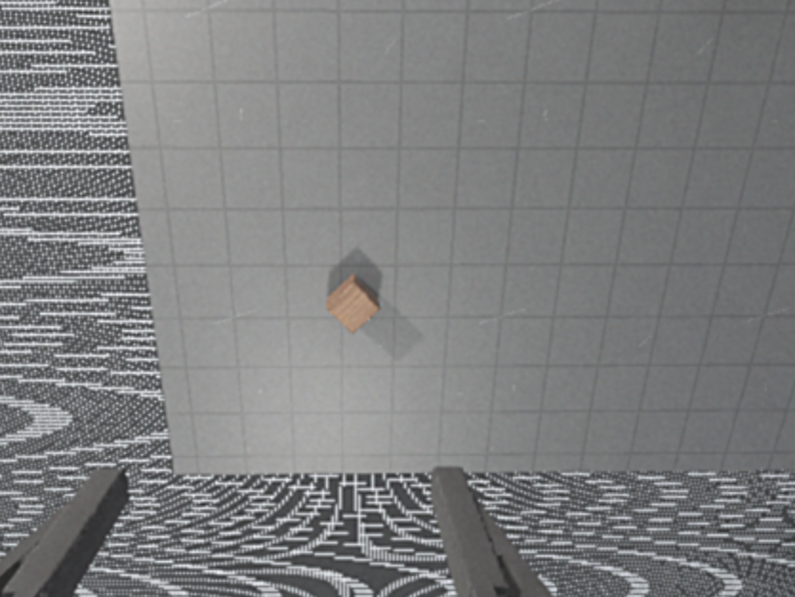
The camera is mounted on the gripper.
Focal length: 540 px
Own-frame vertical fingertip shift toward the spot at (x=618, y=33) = up
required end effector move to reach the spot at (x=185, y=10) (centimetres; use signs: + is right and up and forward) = [-7.9, 15.7, 27.6]
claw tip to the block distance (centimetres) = 25.4
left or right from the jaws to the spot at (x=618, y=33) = right
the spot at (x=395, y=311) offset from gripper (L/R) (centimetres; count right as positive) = 5.7
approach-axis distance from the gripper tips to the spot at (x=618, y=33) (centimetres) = 27.2
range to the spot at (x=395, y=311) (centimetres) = 40.7
